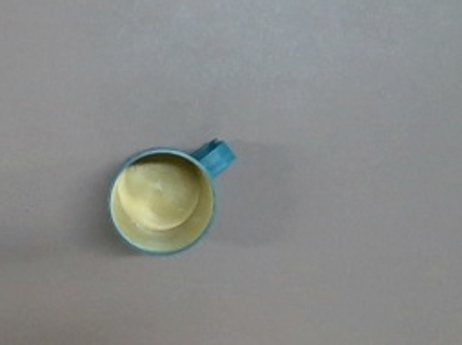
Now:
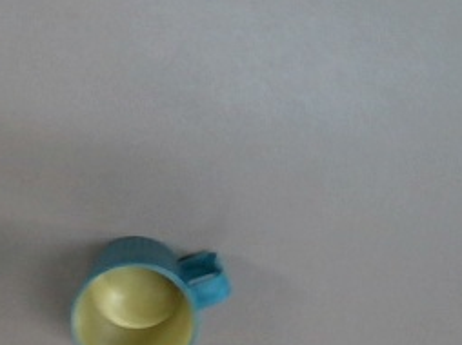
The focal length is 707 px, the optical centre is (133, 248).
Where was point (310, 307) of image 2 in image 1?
[312, 164]
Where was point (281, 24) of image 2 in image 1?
out of view
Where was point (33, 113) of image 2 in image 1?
[31, 70]
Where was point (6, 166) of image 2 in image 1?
[21, 121]
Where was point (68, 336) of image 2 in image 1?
[115, 253]
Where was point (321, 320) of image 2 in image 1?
[325, 173]
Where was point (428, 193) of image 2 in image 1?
[381, 34]
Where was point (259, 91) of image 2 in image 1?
out of view
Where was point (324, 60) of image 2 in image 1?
out of view
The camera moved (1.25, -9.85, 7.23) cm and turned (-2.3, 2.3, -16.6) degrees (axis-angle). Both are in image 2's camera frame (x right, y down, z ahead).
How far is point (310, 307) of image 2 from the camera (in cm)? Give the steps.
Same point in image 1: (312, 164)
Lens distortion: small
Corrected for the turn = (312, 164) rotated by (2.3, -2.3, 16.6) degrees = (304, 187)
Parallax in y = 187 - 307 = -120 px
Pixels from centre = 187 - 248 = -61 px
Depth = (focal length * move down - pixels from centre * move ahead) / parallax = (707 * (-9.85) - (-61) * 7.23) / (-120) = (-6963.95 - (-441.03)) / (-120) = -6522.92 / (-120) = 54.4 cm
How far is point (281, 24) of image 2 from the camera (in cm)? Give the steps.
Same point in image 1: out of view, so can't triangulate
Estimated depth ≈ 49.8 cm
